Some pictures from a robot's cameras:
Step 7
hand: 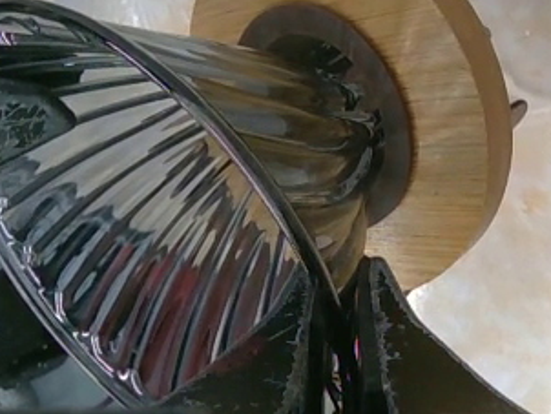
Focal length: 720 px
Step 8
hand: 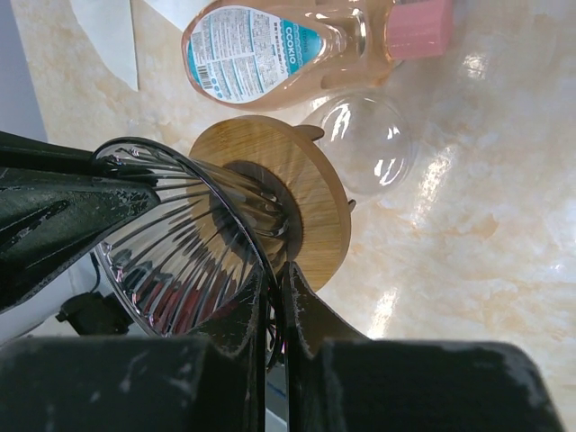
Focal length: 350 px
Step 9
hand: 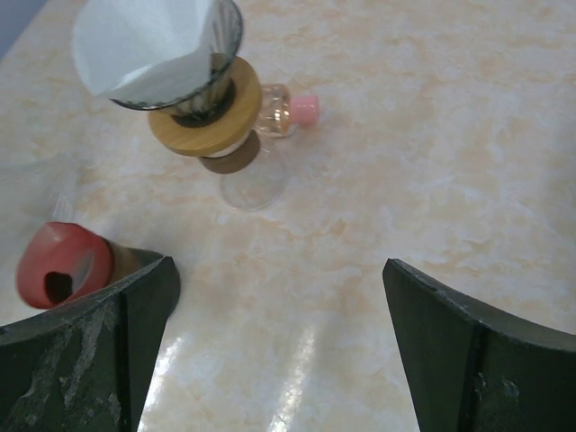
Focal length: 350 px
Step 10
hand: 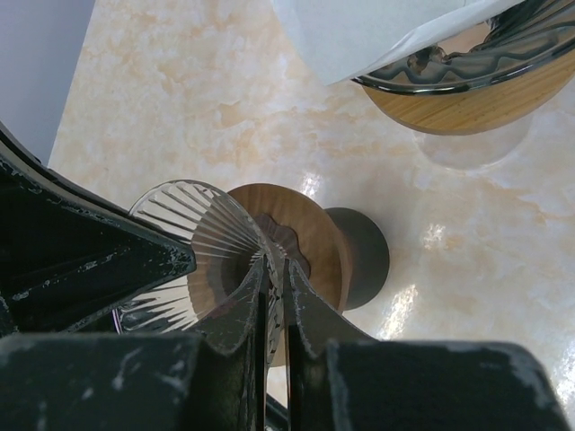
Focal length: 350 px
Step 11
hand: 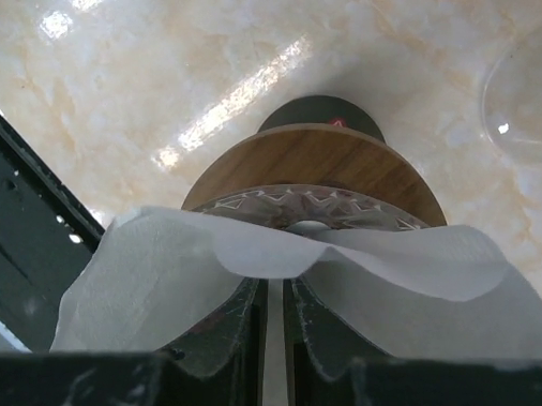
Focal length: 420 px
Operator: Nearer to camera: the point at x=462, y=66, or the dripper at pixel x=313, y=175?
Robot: the dripper at pixel x=313, y=175
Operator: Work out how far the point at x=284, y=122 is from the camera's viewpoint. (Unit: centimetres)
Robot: about 25.5 cm
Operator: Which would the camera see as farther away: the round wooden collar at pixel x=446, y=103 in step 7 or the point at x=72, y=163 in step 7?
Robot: the point at x=72, y=163 in step 7
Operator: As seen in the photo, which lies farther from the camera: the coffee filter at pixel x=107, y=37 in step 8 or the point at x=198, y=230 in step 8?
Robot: the coffee filter at pixel x=107, y=37 in step 8
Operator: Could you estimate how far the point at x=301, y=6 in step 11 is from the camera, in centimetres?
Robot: about 25.2 cm
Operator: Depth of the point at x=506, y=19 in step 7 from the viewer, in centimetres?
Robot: about 28.8 cm
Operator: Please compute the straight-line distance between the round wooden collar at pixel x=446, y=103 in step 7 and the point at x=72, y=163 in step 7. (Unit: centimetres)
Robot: about 8.9 cm
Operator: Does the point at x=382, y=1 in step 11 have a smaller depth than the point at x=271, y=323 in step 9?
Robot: yes
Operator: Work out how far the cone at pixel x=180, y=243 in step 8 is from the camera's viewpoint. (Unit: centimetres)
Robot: about 18.2 cm
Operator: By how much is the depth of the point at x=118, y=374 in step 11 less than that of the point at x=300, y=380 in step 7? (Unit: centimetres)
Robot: 5.3 cm
